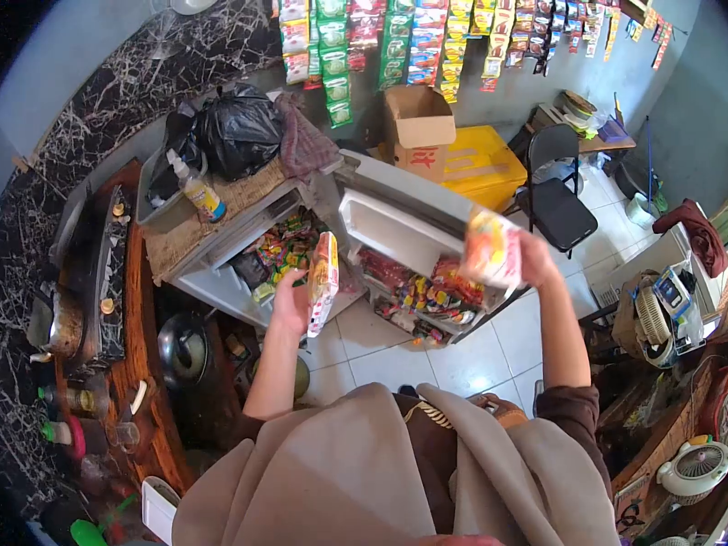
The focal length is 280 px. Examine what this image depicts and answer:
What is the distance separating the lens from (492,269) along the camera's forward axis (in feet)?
1.187

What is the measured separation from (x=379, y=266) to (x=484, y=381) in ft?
3.396

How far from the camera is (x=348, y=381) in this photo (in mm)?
1406

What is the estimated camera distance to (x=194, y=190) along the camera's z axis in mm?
464

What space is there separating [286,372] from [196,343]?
804 millimetres

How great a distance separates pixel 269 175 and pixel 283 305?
0.330 meters

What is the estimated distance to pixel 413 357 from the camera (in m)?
1.465

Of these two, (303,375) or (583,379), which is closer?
(583,379)

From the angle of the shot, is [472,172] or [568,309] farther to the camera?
[472,172]

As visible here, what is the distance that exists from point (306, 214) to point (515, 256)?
0.931 m

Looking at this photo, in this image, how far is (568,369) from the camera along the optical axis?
1.035 ft

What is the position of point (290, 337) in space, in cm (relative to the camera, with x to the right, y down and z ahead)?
(-11.3, 9.8, 41.1)

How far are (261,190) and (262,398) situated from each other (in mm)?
423

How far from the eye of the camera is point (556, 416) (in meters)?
0.284

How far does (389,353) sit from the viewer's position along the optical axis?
4.908 feet

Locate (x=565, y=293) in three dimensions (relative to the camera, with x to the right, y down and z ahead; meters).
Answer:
(0.308, 0.029, 0.347)

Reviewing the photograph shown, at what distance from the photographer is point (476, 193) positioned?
51.42 inches

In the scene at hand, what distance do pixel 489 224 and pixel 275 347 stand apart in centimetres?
37.6

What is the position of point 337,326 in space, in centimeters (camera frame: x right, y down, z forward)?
(-14.9, 29.5, 152.9)

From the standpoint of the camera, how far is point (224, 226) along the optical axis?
563 millimetres
